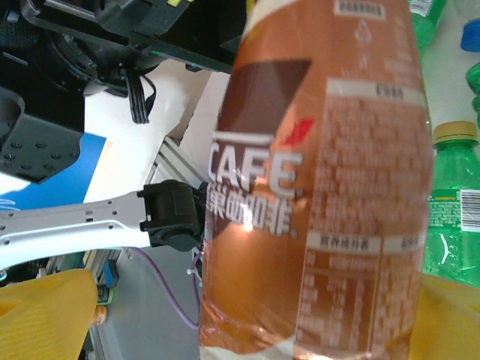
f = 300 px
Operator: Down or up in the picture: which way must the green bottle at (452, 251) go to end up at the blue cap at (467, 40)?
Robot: up
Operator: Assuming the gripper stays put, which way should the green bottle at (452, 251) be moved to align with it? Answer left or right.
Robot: left
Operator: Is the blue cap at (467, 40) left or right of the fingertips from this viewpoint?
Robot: right
